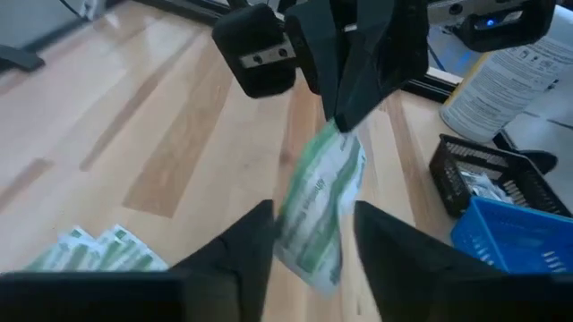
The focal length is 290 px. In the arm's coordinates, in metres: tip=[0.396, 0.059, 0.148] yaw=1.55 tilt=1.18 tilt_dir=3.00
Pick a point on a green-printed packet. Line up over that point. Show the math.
Green-printed packet: pixel (321, 205)
Where the gripper would land: (315, 211)
Offset right in the picture ≈ 0.001 m
Offset up in the picture ≈ 0.000 m
Picture right, in the arm's axes = (cos(yaw), sin(yaw)) = (cos(1.55), sin(1.55)) = (0.021, 1.000)
Picture up, in the arm's axes = (-sin(yaw), cos(yaw)) = (-1.000, 0.021)
Move = offset right × picture right + offset up × picture up = 0.001 × (0.021, 1.000) + 0.000 × (-1.000, 0.021) = (0.000, 0.001) m
Goal = tip + move = (0.396, 0.059) + (0.000, 0.001) = (0.396, 0.060) m
Distance to move = √(0.000² + 0.001²) = 0.001 m
Already lined up (within 0.02 m)? 0.001 < 0.02, so yes
